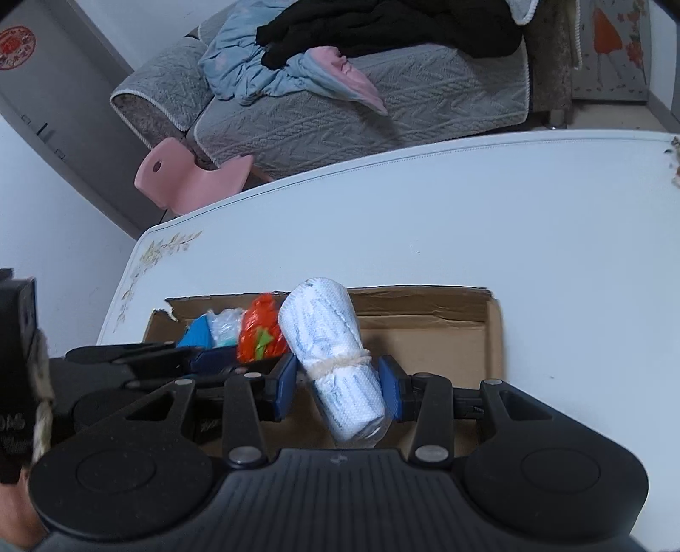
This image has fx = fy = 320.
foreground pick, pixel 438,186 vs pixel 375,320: pixel 375,320
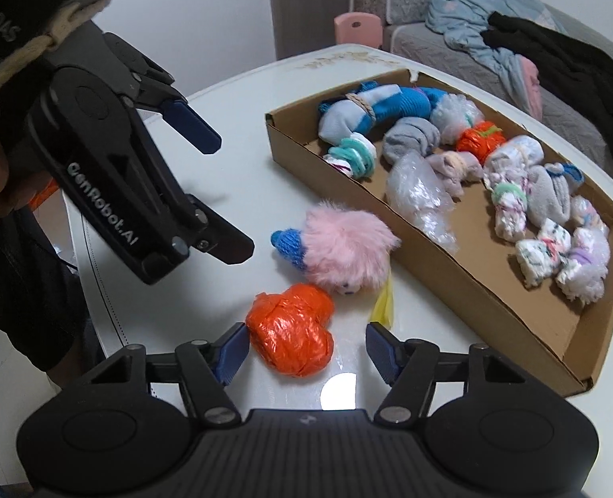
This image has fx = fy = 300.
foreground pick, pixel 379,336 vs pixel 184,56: pixel 379,336
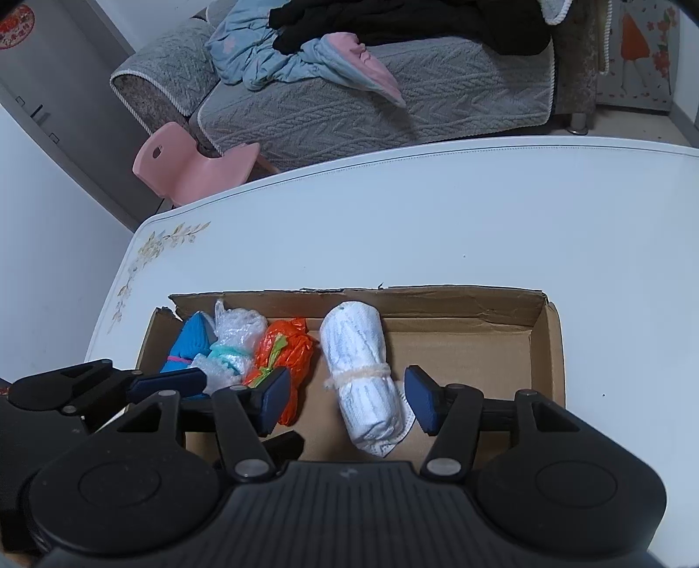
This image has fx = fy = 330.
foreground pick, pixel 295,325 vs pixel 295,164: pixel 295,325
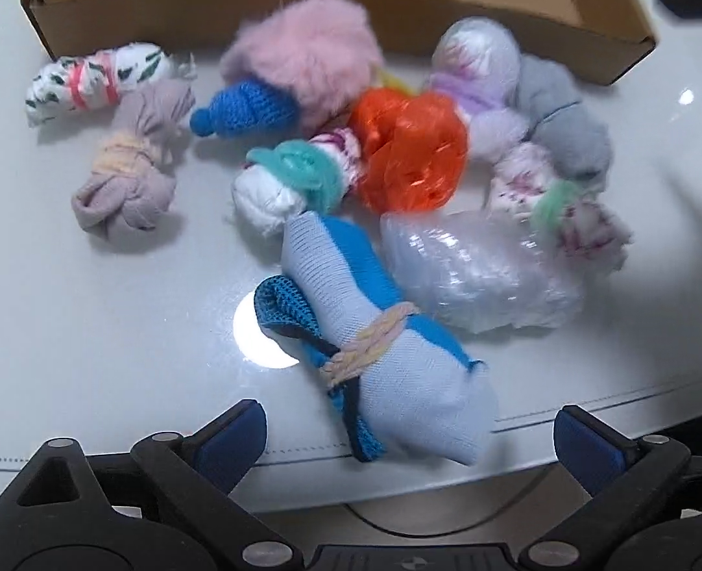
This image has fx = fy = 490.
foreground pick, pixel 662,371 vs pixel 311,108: pixel 311,108
